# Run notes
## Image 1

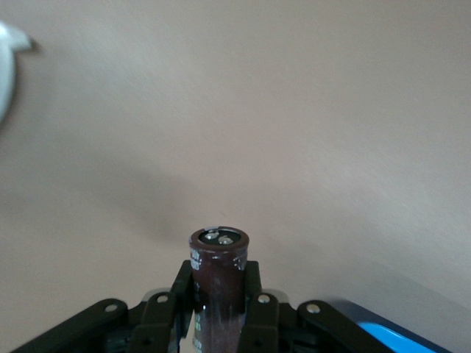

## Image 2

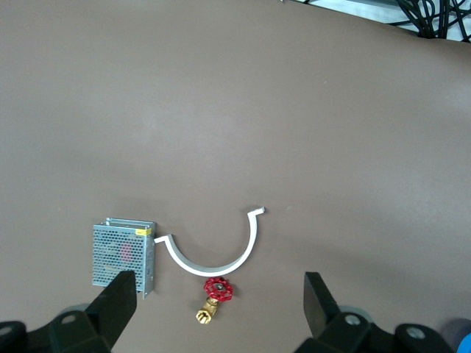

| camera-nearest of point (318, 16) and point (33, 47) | point (318, 16) |
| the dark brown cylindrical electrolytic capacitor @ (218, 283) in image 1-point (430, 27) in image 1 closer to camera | the dark brown cylindrical electrolytic capacitor @ (218, 283) in image 1 |
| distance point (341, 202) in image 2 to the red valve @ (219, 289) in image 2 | 0.250 m |
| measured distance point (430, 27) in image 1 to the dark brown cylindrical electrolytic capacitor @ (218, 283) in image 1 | 0.263 m |
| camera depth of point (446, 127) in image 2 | 0.445 m |
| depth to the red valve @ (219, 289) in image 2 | 0.475 m |
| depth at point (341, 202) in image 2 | 0.473 m |
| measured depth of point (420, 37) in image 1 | 0.235 m |
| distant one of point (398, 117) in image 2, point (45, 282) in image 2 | point (45, 282) in image 2 |
